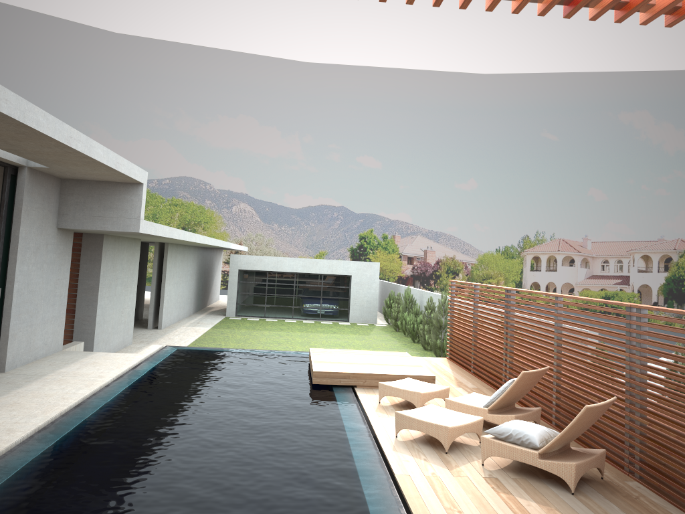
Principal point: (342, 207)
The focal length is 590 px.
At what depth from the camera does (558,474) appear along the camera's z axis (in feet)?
18.1

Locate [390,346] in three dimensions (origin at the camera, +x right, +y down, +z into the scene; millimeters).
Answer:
(1564, 4543, 19334)

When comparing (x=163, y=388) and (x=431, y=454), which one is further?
(x=163, y=388)

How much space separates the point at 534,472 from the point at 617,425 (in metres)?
1.09

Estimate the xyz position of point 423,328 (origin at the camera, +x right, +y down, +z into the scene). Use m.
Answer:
(2.62, 3.89, 19.04)

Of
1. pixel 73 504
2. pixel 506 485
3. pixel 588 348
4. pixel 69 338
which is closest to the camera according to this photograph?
pixel 73 504

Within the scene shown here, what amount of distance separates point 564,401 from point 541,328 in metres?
1.07

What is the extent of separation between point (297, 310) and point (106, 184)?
16718 mm

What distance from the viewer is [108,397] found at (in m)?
8.10

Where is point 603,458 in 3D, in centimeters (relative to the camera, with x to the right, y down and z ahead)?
(259, 250, 587)

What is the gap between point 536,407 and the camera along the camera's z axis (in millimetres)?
7625

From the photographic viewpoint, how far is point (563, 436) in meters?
5.59

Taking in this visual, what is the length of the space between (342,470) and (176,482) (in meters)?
1.56

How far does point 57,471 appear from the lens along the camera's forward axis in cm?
532

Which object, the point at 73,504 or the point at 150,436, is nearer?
the point at 73,504

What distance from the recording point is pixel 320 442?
21.7 feet

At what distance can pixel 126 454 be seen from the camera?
19.3 ft

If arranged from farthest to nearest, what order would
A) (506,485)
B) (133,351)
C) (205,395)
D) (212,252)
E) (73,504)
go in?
1. (212,252)
2. (133,351)
3. (205,395)
4. (506,485)
5. (73,504)

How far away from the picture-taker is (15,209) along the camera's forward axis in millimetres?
9490

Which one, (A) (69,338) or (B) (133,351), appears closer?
(A) (69,338)

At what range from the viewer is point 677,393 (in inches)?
215

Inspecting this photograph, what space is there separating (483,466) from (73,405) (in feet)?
16.9

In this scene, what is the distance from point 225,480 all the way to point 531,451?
9.58 ft
